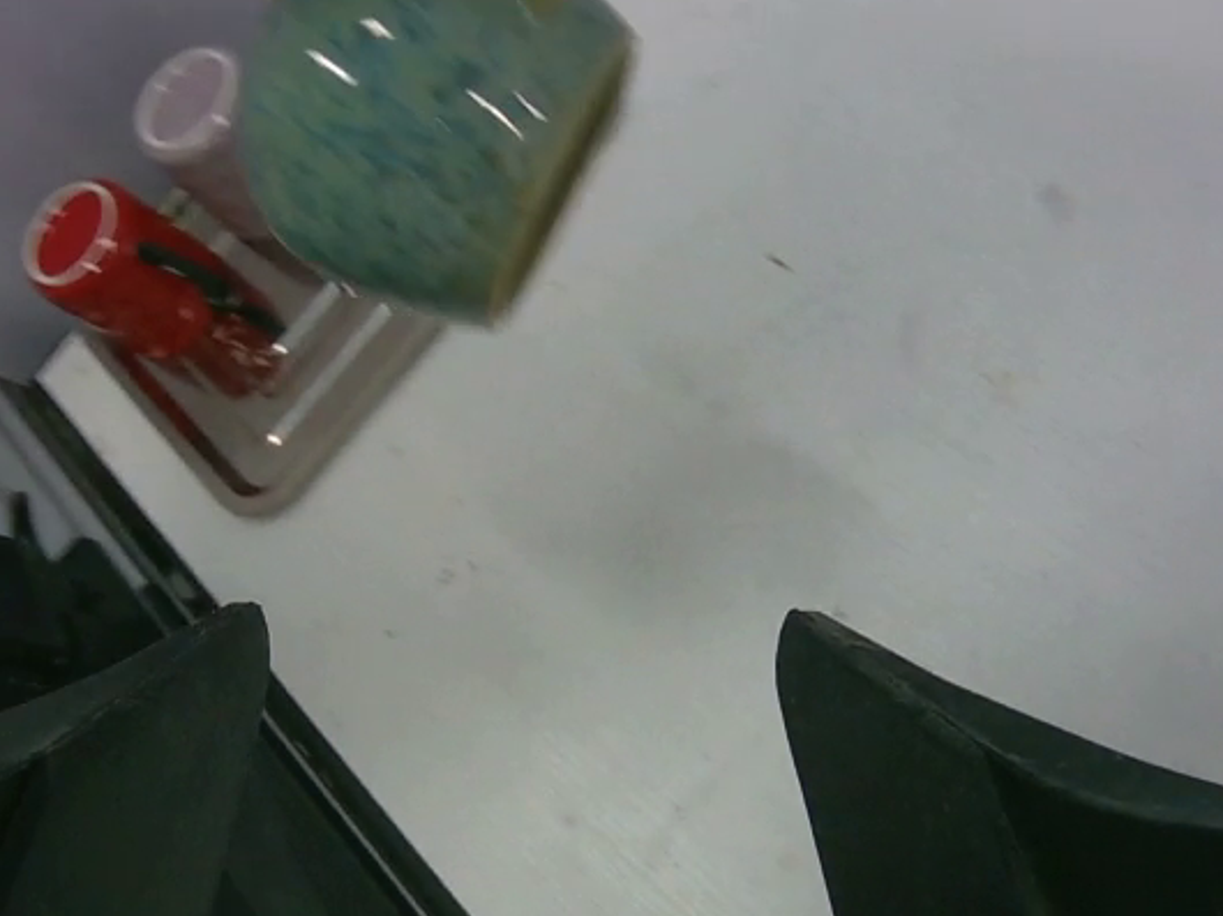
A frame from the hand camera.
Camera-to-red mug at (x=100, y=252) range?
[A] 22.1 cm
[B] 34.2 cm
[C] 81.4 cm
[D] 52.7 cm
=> [D]
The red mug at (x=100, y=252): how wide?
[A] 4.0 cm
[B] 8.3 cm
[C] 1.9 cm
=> [B]
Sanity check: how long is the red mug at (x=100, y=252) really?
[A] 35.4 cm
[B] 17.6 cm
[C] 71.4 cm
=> [B]
